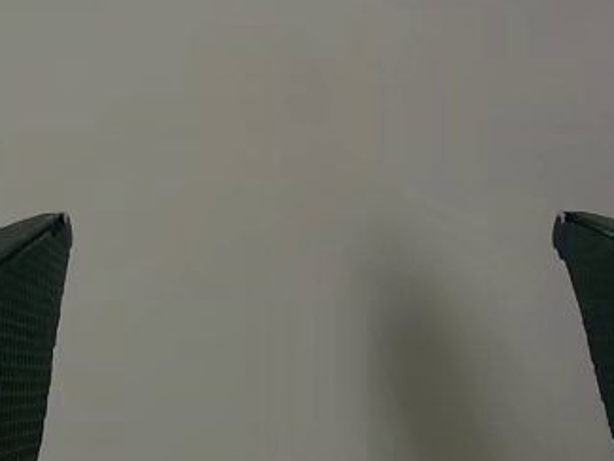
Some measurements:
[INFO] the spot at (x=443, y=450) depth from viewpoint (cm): 14.7
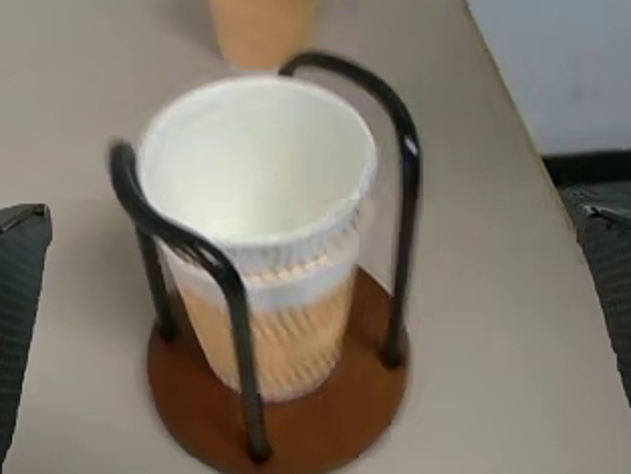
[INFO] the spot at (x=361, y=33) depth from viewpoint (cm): 45.7
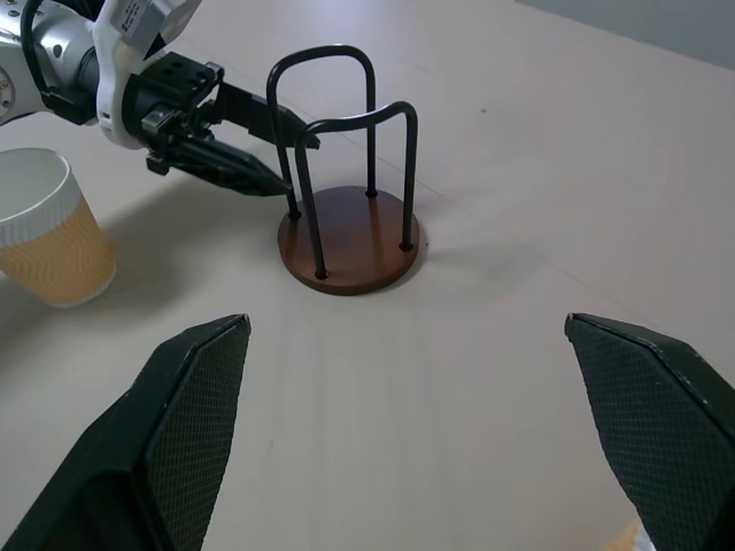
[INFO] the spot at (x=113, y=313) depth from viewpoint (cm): 30.7
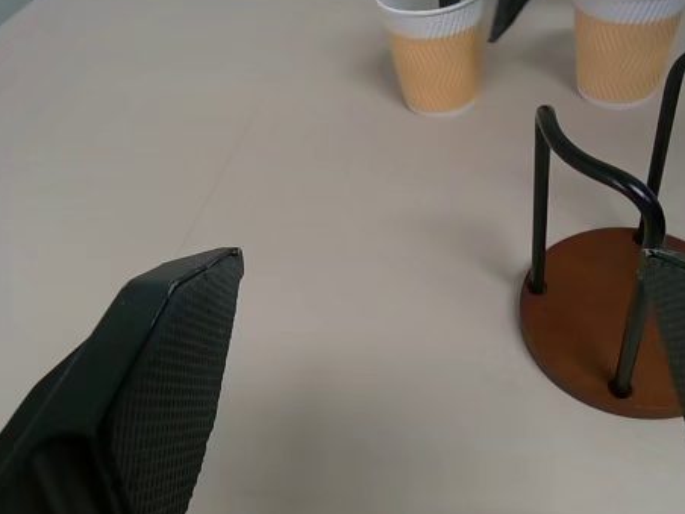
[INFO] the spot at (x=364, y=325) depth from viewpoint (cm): 30.8
